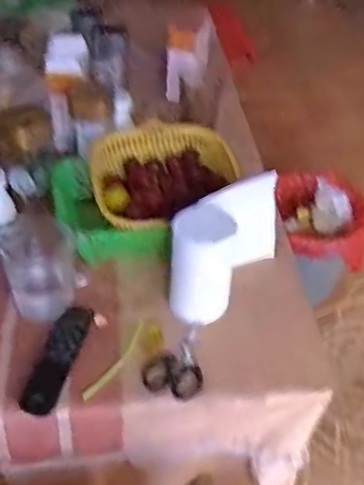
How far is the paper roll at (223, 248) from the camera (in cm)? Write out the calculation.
Edge pixels: (274, 171), (183, 323)
True span ≈ 22.3 cm
Span in pixels = √((274 - 183)² + (323 - 171)²) = 177 px
Focal length ≈ 610 px
Distance from the camera = focal length × true span / span in pixels = 610 × 22.3 / 177 = 76.9 cm
